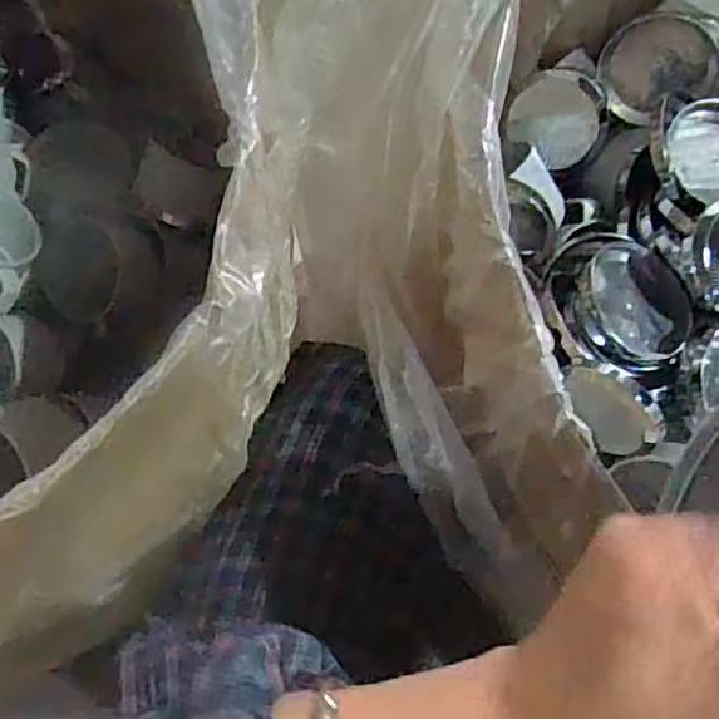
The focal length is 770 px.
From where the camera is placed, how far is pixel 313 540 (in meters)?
0.46

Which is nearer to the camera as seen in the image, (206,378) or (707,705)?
(707,705)

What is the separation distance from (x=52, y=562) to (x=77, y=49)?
0.59 m

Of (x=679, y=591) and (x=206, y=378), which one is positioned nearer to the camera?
(x=679, y=591)

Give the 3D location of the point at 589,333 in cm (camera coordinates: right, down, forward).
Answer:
(15.9, -1.8, 53.1)

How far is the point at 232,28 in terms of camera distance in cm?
44.6

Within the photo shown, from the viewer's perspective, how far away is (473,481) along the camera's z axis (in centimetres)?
40.8

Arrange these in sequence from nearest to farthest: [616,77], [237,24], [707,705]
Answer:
[707,705]
[237,24]
[616,77]

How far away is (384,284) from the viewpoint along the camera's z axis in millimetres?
449

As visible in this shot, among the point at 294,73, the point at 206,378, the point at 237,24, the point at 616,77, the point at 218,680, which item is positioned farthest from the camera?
the point at 616,77

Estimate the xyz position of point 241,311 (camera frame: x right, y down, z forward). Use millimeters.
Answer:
(-61, -25, 398)

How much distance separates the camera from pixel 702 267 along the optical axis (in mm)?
516

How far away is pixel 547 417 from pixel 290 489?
18.4cm

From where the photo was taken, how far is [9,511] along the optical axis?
341 mm

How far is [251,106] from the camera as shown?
1.383 feet

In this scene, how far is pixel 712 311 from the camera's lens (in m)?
0.54

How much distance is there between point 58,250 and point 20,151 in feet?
0.30

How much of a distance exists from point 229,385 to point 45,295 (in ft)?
1.24

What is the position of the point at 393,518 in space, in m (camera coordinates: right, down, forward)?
(0.021, 0.098, 0.476)

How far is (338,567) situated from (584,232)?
310 millimetres

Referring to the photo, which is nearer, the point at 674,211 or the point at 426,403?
the point at 426,403

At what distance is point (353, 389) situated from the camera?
50.1 centimetres

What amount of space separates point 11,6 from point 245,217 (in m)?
0.52
